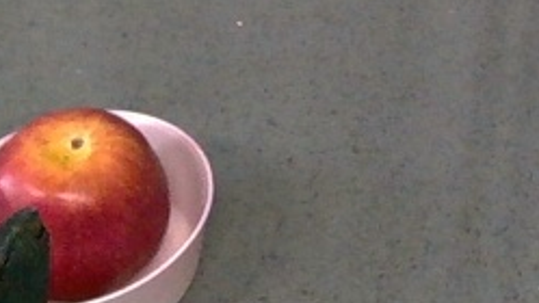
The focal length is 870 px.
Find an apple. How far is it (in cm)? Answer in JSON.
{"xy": [81, 165], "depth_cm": 35.6}
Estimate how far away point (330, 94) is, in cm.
51.9
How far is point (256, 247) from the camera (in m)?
0.414
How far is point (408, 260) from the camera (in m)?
0.406
